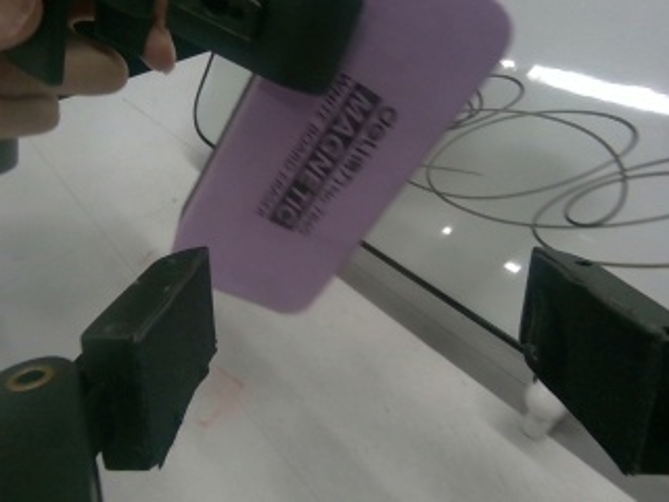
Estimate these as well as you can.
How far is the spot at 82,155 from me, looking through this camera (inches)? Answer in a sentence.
The spot at 82,155 is at a depth of 14.2 inches.
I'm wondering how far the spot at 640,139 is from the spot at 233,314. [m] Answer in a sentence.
As the crow flies, the spot at 233,314 to the spot at 640,139 is 0.186 meters.
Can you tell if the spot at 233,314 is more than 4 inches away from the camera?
yep
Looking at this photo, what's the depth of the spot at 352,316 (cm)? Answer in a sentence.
The spot at 352,316 has a depth from the camera of 22.3 centimeters.
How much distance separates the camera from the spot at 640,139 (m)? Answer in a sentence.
The spot at 640,139 sits 0.155 meters from the camera.
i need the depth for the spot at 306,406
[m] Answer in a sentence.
In this image, the depth of the spot at 306,406 is roughly 0.190 meters.
